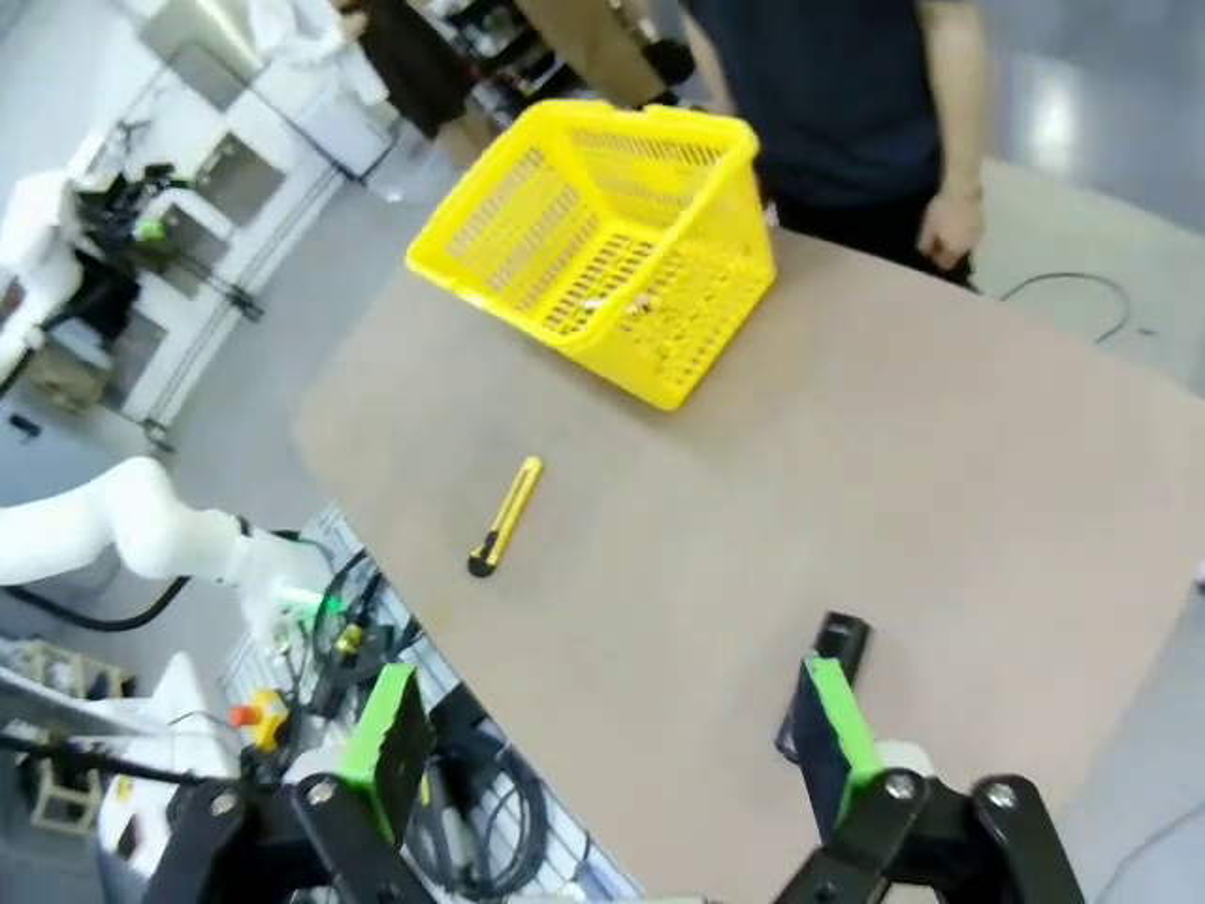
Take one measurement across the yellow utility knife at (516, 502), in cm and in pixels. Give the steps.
Actual size ≈ 14.5 cm
Edge pixels: (474, 576), (541, 460)
Apparent size = √((541 − 474)² + (576 − 460)²) = 134 px
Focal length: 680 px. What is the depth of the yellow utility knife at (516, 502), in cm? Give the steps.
Depth = focal length × actual size / apparent size = 680 × 14.5 / 134 = 73.6 cm
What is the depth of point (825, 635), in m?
0.48
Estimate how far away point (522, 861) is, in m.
0.70
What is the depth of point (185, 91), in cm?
296.6
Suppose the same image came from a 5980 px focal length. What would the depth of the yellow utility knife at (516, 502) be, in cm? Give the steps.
Depth = focal length × actual size / apparent size = 5980 × 14.5 / 134 = 647.1 cm
